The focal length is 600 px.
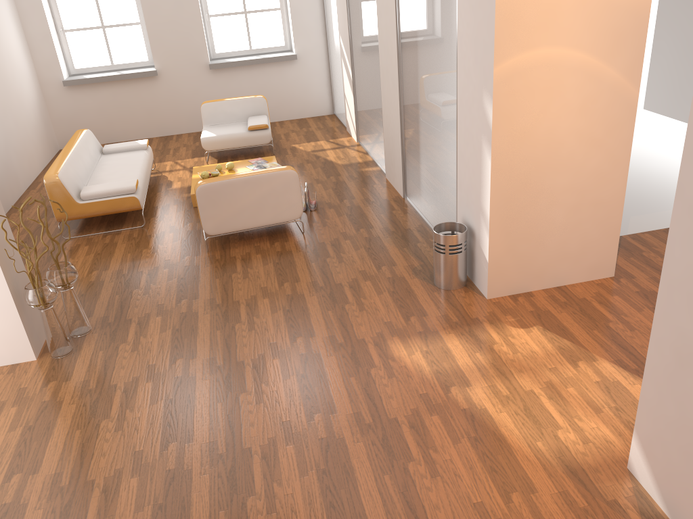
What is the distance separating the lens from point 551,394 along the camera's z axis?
3.36 metres

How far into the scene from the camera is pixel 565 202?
13.4ft

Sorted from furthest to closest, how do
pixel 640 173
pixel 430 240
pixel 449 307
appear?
pixel 640 173, pixel 430 240, pixel 449 307

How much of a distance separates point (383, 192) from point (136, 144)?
324cm

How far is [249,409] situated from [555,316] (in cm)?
211

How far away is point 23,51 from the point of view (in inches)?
325

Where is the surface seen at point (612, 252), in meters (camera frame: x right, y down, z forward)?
(1.93, -0.05, 4.36)

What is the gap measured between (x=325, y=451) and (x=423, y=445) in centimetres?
51

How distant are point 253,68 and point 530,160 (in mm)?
6369

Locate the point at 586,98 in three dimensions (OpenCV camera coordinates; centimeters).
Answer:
(152, -102, 379)

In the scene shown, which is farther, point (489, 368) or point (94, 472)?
point (489, 368)

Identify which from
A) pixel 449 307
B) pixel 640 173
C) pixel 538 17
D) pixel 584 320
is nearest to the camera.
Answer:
pixel 538 17

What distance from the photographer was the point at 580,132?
3.89 meters

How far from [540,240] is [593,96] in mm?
999

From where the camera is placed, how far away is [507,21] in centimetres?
349

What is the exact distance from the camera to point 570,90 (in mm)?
3751

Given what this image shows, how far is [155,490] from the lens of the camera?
9.75ft

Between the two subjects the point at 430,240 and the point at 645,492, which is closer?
the point at 645,492

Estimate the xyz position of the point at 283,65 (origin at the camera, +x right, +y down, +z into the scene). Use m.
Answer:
(-0.97, -3.01, 9.31)

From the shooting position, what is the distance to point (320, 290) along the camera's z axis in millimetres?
4635

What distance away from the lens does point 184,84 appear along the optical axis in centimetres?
913

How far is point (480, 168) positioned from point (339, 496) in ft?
7.59

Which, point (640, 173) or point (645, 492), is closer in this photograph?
point (645, 492)
